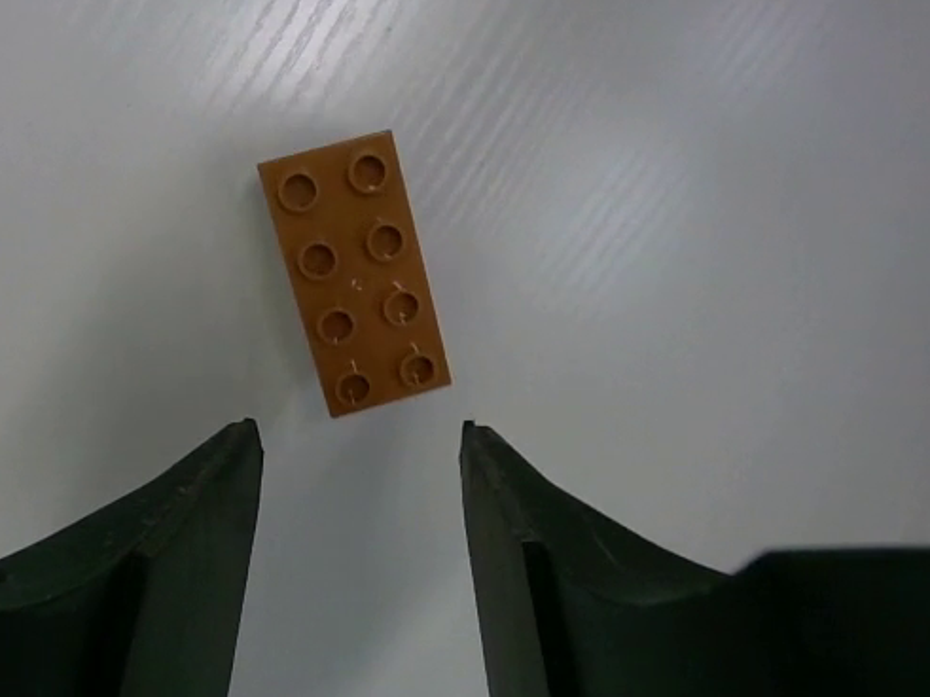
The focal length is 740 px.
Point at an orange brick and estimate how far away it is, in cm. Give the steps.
Pixel: (355, 271)
Opposite edges: (323, 146), (388, 403)
Apparent span = sqrt((388 - 323)**2 + (403 - 146)**2) = 265 px
True span ~ 6.1 cm
Distance from the camera = focal length * true span / apparent span = 740 * 6.1 / 265 = 17.0 cm
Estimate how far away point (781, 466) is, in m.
0.23
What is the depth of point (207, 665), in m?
0.11
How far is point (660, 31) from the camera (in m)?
0.19
